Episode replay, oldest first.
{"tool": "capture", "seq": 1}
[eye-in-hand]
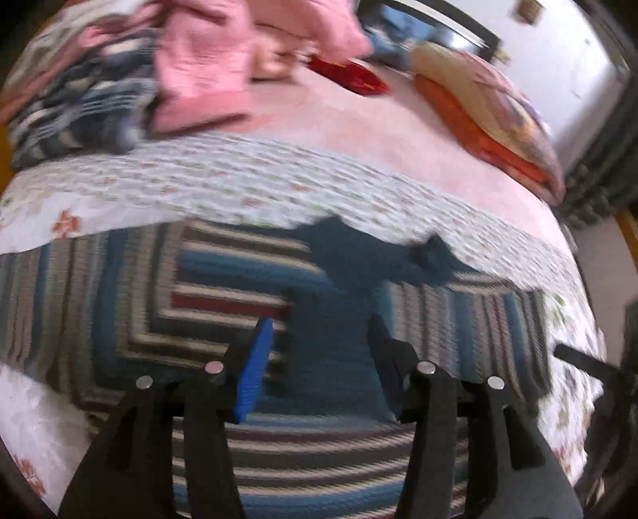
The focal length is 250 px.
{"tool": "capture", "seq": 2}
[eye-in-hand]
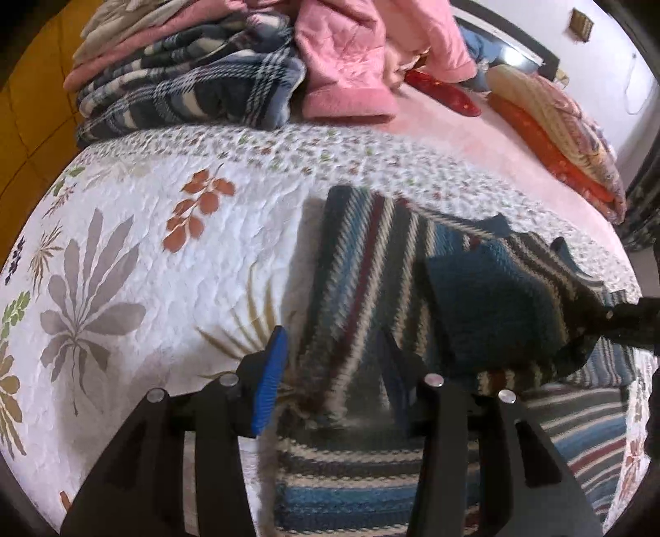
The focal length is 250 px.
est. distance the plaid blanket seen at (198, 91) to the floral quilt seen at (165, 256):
9 inches
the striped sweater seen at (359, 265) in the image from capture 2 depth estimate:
7 inches
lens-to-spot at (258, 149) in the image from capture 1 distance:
12 inches
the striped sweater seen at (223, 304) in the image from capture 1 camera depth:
8 inches
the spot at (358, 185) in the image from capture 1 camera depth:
12 inches
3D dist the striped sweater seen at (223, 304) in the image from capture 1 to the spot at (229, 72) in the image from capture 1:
14 inches
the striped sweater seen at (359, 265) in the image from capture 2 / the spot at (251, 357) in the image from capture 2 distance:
4 inches
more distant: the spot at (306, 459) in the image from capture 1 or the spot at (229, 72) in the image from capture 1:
the spot at (229, 72) in the image from capture 1
